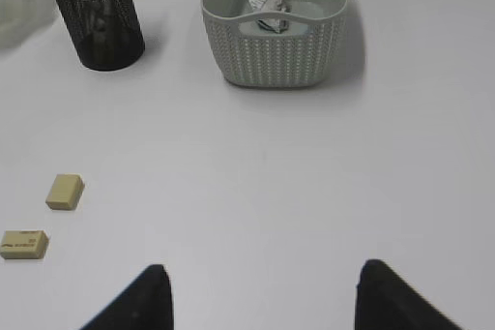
(1) Does the erasers at (x=64, y=192) measure less than 1 cm from side to side?
Solution: no
